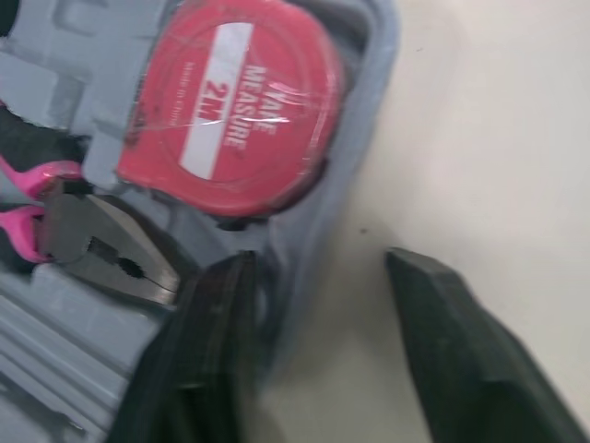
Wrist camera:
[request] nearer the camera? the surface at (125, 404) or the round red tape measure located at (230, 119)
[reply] The surface at (125, 404), it seems.
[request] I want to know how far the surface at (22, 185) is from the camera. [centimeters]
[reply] Its depth is about 12.1 centimeters.
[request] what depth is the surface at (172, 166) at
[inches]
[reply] Close to 3.6 inches.
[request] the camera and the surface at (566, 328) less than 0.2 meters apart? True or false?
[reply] true
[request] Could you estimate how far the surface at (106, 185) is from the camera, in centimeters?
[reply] Around 11.2 centimeters.
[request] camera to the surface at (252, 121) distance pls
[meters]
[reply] 0.083 meters, roughly.
